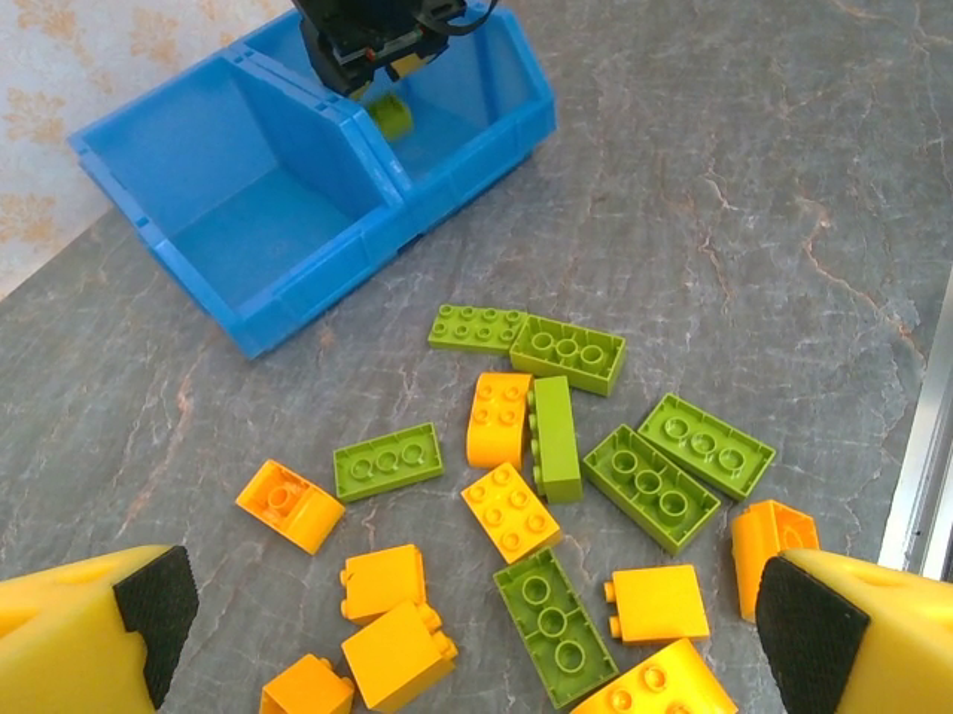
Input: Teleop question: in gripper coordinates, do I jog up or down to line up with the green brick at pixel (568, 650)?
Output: To aim directly at the green brick at pixel (568, 650), the end effector must shift, in its own frame, down.
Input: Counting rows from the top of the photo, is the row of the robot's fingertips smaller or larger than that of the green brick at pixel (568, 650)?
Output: The row number is smaller for the robot's fingertips.
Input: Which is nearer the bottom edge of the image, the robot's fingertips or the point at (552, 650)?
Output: The point at (552, 650) is closer to the bottom edge than the robot's fingertips.
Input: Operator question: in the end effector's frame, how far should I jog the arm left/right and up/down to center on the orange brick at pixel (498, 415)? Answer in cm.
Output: You'd move 1.2 cm to the right and 10.7 cm down.
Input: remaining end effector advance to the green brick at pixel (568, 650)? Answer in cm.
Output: Roughly 11.2 cm ahead of the tips.
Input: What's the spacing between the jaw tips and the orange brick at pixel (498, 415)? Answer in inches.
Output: Something like 9.8 in.
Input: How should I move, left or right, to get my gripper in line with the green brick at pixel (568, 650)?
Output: Right, judging by the image.
